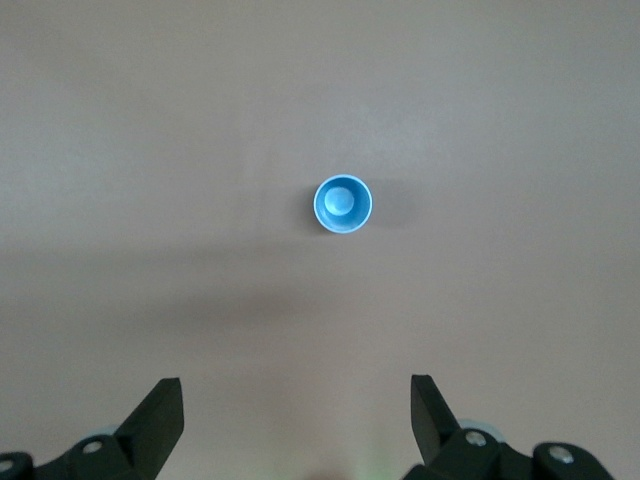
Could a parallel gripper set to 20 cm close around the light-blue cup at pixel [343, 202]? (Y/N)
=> Y
